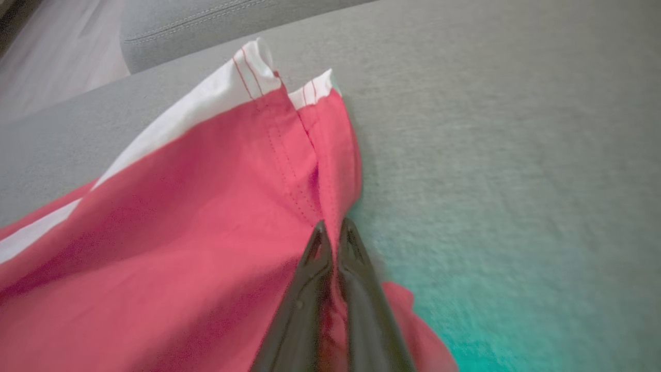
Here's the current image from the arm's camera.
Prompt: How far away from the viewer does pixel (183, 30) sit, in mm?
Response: 308 millimeters.

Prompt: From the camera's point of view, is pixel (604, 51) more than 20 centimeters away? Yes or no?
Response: No.

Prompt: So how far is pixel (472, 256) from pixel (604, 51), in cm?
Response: 11.7 centimeters.

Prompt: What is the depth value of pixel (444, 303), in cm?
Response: 7.7 centimeters.

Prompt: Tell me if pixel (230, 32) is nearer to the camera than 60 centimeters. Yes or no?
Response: Yes.

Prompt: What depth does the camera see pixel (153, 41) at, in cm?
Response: 32.0 centimeters.

